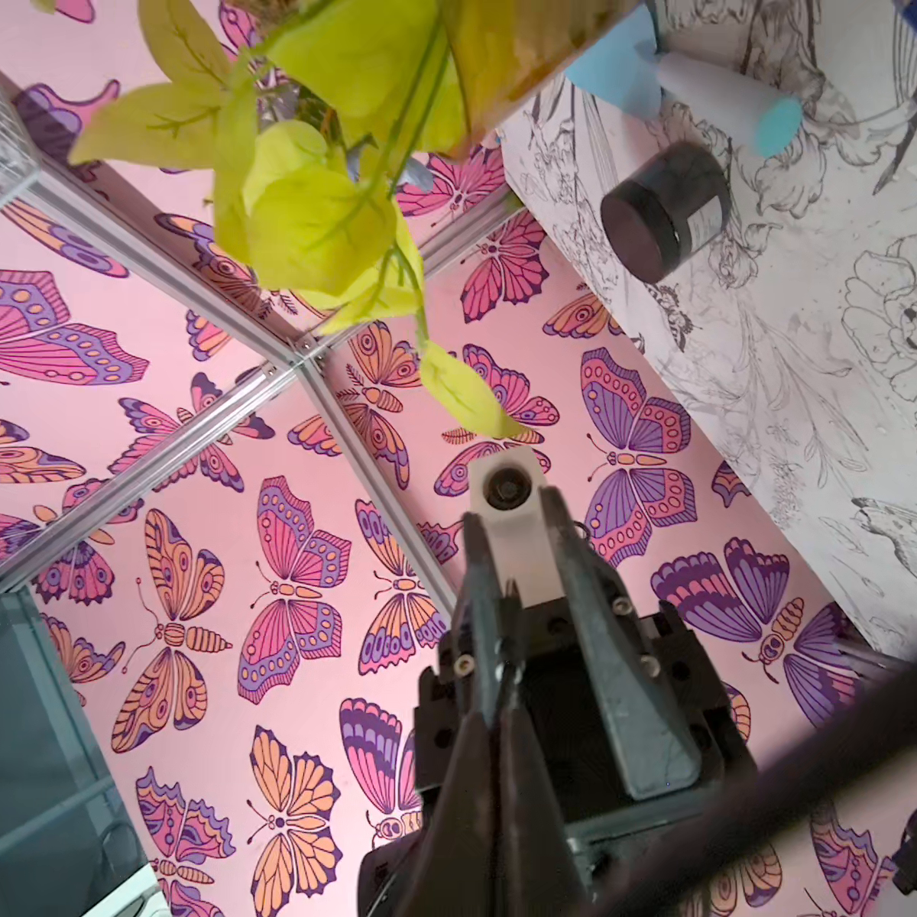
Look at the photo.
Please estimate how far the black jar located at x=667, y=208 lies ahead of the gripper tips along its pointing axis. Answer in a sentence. Measured along the approach axis, the fingertips are short of the black jar located at x=667, y=208 by 30.8 centimeters.
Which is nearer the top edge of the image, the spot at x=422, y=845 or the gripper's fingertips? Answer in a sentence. The gripper's fingertips are closer to the top edge than the spot at x=422, y=845.
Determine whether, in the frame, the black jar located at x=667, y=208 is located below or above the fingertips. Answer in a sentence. In the frame, the black jar located at x=667, y=208 is above the fingertips.
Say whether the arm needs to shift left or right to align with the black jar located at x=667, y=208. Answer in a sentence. For alignment with the black jar located at x=667, y=208, the direction of travel is right.
